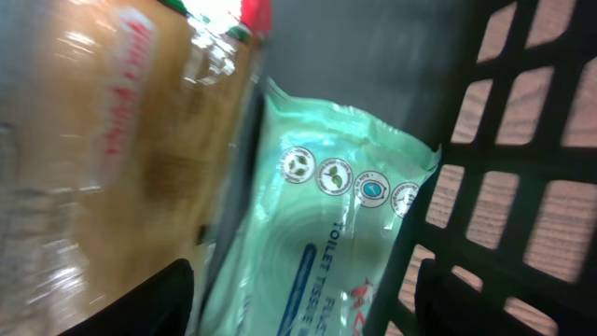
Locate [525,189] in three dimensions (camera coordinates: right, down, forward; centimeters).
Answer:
(6.7, 0.6, 8.9)

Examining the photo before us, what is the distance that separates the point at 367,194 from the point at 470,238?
0.038m

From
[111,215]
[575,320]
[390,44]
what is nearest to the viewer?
[575,320]

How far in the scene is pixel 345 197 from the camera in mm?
115

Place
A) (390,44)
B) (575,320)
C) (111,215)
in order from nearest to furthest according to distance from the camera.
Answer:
1. (575,320)
2. (111,215)
3. (390,44)

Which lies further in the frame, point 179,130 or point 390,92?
point 390,92

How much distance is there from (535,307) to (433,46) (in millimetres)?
112

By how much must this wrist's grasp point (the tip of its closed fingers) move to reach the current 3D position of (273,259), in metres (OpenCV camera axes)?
(-0.009, 0.001, 0.020)

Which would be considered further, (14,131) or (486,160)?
(486,160)

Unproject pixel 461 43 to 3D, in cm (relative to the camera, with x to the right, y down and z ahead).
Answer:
(7.1, -5.5, 13.2)

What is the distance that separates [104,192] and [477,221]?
119mm

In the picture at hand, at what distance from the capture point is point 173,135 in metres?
0.098

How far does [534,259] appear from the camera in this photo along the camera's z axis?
0.266 ft

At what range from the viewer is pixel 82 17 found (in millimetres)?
78

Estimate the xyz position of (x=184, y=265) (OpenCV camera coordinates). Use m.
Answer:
(-0.032, 0.027, 0.085)

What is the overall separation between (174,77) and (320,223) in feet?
0.231

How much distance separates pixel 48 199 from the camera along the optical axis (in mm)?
81

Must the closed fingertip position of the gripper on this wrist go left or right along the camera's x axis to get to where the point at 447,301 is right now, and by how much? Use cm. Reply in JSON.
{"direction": "right", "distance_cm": 3.7}

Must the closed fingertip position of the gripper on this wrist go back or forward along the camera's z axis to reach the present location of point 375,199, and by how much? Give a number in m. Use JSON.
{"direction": "forward", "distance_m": 0.020}

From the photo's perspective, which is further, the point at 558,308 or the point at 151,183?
the point at 151,183

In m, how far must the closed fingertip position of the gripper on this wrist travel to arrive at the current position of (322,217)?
0.026

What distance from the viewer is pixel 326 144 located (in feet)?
0.381

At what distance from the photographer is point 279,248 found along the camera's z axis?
11.5 centimetres

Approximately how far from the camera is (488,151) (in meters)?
0.106

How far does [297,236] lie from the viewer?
114 mm

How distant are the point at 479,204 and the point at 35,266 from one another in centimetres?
13.7
